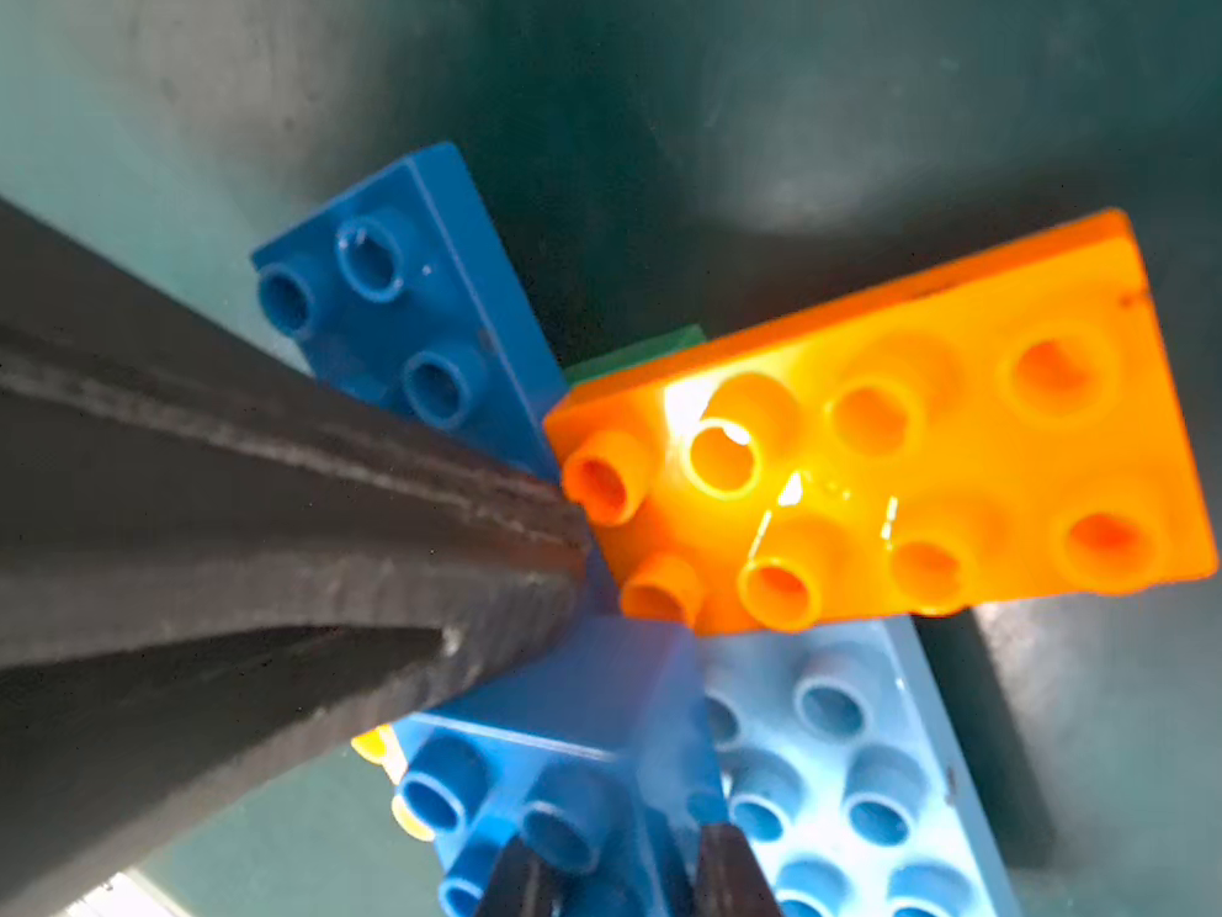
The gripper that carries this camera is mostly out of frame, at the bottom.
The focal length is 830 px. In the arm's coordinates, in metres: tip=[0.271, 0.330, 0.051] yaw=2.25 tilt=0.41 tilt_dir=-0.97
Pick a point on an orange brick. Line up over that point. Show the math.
Orange brick: at (926, 444)
Spot straight below the gripper: (595, 888)
Gap right in the image ~ 0.026 m
Gap up in the image ~ 0.048 m
Image right, in the arm's axes = (cos(yaw), sin(yaw)) = (cos(2.25), sin(2.25)) = (-0.628, 0.778)
Image up, in the arm's axes = (-sin(yaw), cos(yaw)) = (-0.778, -0.628)
Move = gap right * image right + gap up * image up = 0.026 * (-0.628, 0.778) + 0.048 * (-0.778, -0.628) = (-0.054, -0.010) m
New position = tip + move = (0.271, 0.330) + (-0.054, -0.010) = (0.217, 0.320) m
Length of the move = sqrt((-0.054)**2 + (-0.010)**2) = 0.055 m
Lined up already (within 0.02 m)? 0.055 >= 0.02, so no
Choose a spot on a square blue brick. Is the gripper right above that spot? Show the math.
Square blue brick: at (853, 804)
Spot straight below the gripper: (595, 888)
Gap right in the image ~ 0.026 m
Gap up in the image ~ 0.000 m
Image right, in the arm's axes = (cos(yaw), sin(yaw)) = (cos(2.25), sin(2.25)) = (-0.628, 0.778)
Image up, in the arm's axes = (-sin(yaw), cos(yaw)) = (-0.778, -0.628)
Move = gap right * image right + gap up * image up = 0.026 * (-0.628, 0.778) + 0.000 * (-0.778, -0.628) = (-0.016, 0.020) m
New position = tip + move = (0.271, 0.330) + (-0.016, 0.020) = (0.255, 0.350) m
Length of the move = sqrt((-0.016)**2 + 0.020**2) = 0.026 m
Lined up (within 0.02 m)? 0.026 >= 0.02, so no
